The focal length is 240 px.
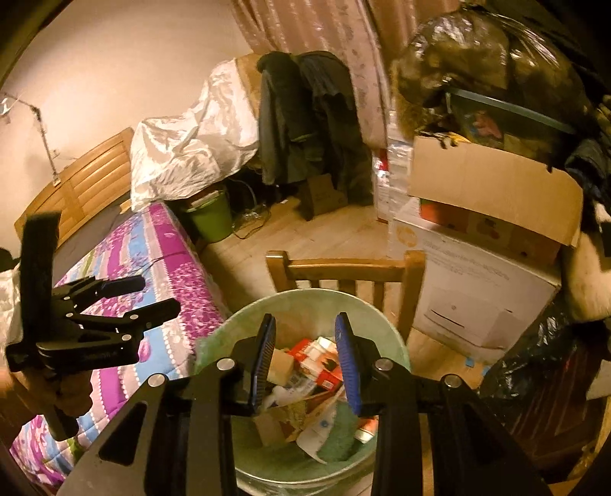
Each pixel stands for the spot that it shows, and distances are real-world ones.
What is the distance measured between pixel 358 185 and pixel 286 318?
52.85 inches

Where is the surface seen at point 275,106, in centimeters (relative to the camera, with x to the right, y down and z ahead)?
(-14.2, -73.6, 94.3)

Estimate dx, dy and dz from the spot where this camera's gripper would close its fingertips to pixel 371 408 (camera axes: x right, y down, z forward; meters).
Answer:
(0.020, 0.011, -0.067)

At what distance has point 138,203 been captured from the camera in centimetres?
100.7

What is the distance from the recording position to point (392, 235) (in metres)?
0.621

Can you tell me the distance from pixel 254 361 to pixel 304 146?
114.9 centimetres

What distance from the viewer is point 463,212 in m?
0.450

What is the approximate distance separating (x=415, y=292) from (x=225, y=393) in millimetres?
341

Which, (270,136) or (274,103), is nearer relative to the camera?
(274,103)

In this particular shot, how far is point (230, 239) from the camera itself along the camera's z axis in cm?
149.5

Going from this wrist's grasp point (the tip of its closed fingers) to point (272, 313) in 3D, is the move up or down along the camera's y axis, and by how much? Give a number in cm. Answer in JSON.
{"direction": "down", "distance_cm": 3.8}

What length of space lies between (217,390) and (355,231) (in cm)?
130.3

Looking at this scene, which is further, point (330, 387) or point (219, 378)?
point (330, 387)

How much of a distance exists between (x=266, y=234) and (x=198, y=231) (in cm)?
47.0

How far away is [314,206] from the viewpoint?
4.817 feet

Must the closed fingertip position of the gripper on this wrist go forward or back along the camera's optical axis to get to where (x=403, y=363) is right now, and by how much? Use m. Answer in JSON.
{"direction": "forward", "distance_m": 0.076}

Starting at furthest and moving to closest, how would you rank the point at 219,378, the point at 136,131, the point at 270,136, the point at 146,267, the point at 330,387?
the point at 136,131
the point at 270,136
the point at 146,267
the point at 330,387
the point at 219,378

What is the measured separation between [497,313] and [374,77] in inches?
41.34

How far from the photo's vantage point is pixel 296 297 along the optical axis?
314 mm

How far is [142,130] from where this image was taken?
1185mm

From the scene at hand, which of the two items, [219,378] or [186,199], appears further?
[186,199]

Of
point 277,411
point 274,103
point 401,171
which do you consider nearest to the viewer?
point 277,411

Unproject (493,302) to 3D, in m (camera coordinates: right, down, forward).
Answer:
(0.484, 0.109, 0.452)

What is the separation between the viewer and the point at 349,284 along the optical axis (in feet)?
1.265

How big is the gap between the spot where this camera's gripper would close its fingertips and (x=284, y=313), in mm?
205

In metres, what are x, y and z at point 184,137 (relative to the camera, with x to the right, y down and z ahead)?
(-0.796, -0.806, 1.248)

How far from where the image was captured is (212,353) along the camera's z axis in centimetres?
25.9
